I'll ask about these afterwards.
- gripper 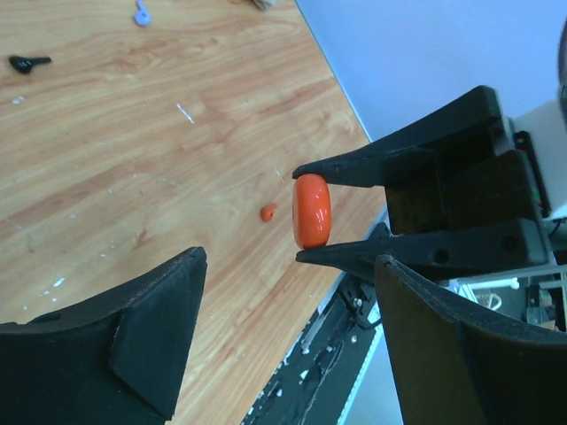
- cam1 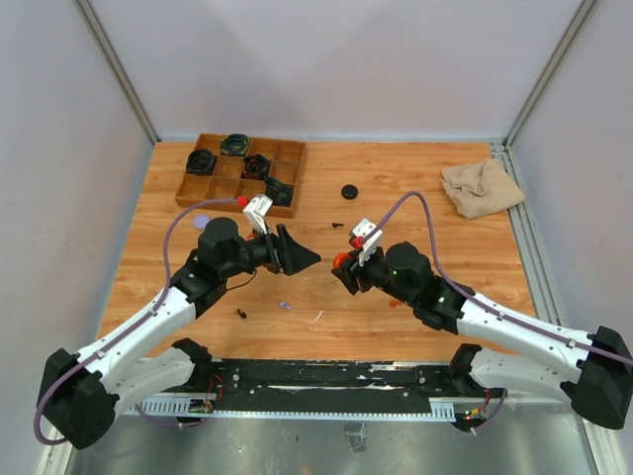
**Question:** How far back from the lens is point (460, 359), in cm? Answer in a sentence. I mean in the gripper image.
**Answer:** The distance between the camera and point (460, 359) comes out to 7.1cm.

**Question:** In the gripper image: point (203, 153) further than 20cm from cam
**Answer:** yes

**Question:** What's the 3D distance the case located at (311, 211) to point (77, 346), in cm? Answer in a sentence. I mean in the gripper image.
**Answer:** The actual distance between the case located at (311, 211) and point (77, 346) is close to 14.8cm.

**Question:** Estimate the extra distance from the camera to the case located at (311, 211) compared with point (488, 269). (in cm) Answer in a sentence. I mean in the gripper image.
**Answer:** The extra depth of the case located at (311, 211) over point (488, 269) is 3.2cm.

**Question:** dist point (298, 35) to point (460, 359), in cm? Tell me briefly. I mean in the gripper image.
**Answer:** Taking depth into account, point (298, 35) and point (460, 359) are 64.8cm apart.

